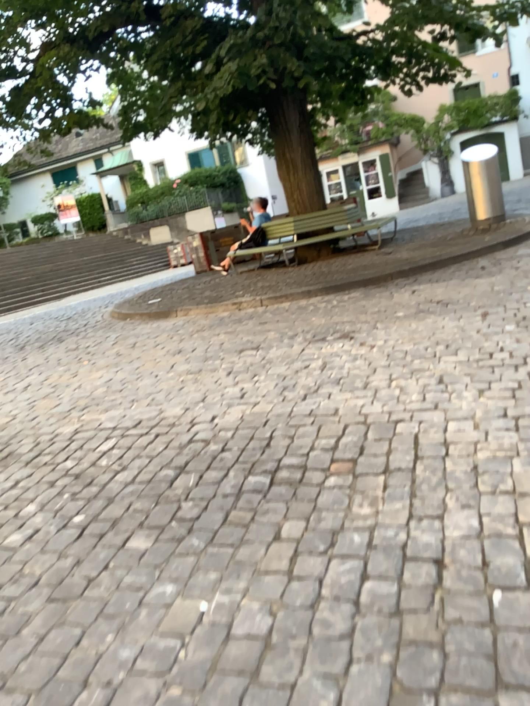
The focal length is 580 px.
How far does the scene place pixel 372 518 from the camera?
7.19ft

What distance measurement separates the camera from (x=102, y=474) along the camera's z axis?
303cm

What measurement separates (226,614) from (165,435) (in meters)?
1.67

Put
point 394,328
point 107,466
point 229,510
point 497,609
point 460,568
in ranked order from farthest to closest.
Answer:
point 394,328 > point 107,466 > point 229,510 > point 460,568 > point 497,609

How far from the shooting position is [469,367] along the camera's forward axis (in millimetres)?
3523

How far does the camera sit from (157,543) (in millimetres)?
2291

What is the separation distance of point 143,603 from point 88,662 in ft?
0.84

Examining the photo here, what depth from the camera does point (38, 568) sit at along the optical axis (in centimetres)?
229

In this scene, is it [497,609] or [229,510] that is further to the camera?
[229,510]

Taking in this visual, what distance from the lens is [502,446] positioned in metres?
2.51

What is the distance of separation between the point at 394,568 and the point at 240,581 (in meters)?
0.52

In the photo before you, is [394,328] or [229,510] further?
[394,328]

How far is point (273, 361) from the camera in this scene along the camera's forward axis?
4430 millimetres

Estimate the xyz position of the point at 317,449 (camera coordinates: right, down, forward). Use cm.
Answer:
(27, 52, 286)

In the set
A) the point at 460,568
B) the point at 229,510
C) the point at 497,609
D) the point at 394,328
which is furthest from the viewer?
the point at 394,328

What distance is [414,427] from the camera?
114 inches

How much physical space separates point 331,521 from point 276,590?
42cm

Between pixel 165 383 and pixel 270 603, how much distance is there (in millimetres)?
2767

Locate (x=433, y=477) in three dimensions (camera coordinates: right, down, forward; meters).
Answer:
(0.70, 0.55, 2.40)

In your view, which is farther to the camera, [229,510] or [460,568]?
[229,510]

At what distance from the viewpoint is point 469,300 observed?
195 inches

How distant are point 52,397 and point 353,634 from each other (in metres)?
3.68

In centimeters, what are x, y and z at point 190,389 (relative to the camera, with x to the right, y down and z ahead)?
(-53, 32, 418)
